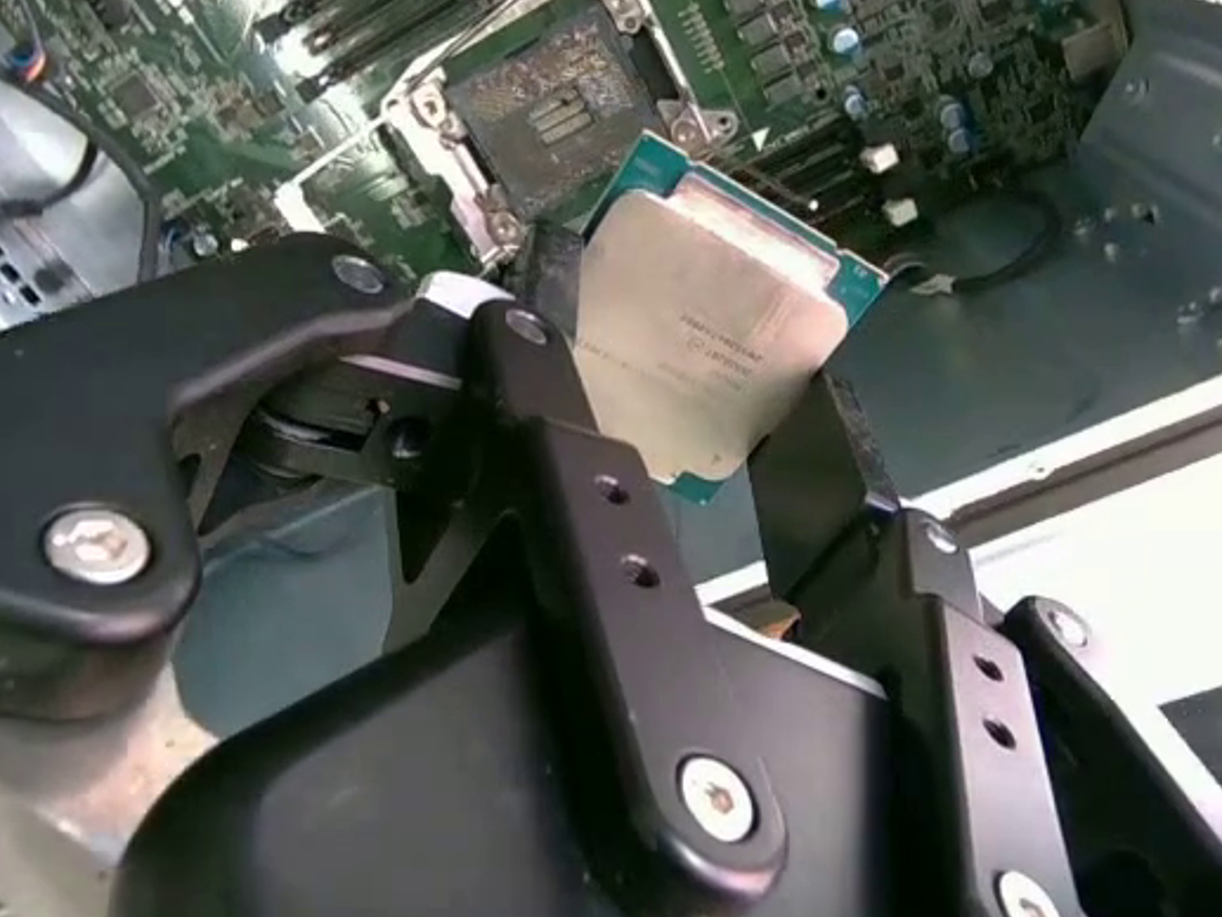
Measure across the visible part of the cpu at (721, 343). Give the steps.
True span ≈ 4.0 cm
Edges: (583, 251), (797, 394)
Span in pixels = √((797 − 583)² + (394 − 251)²) = 257 px
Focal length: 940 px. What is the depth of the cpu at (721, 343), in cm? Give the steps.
Depth = focal length × true span / span in pixels = 940 × 4.0 / 257 = 14.6 cm
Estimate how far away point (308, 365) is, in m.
0.10
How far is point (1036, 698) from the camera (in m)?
0.10
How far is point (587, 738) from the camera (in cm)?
6.6
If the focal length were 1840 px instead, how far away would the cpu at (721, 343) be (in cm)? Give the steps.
Depth = focal length × true span / span in pixels = 1840 × 4.0 / 257 = 28.6 cm
